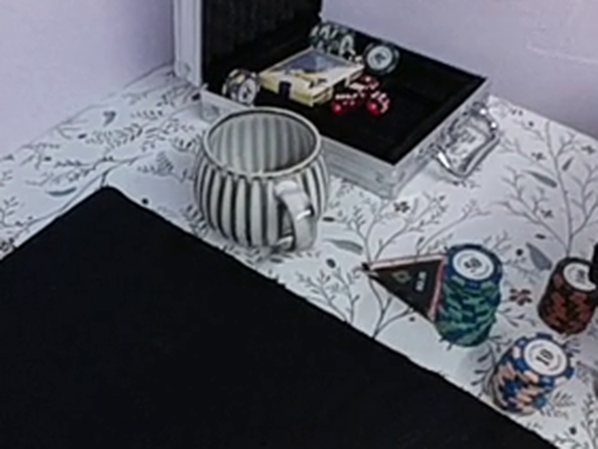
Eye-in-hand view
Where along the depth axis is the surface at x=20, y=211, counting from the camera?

~22.5in

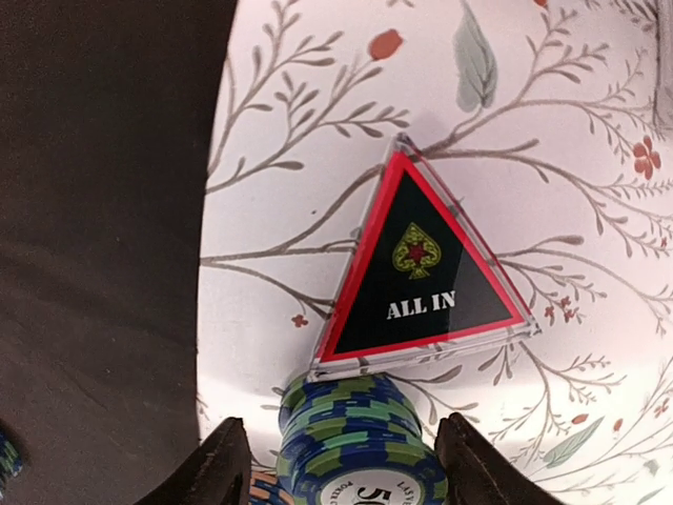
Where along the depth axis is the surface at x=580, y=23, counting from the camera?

~2.9in

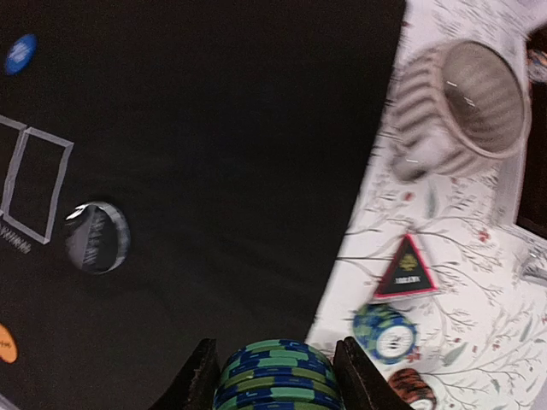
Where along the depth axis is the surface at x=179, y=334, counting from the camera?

~8.5in

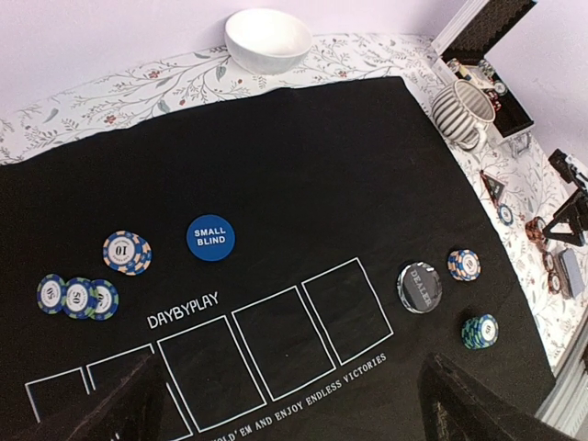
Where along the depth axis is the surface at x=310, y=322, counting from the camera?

~11.8in

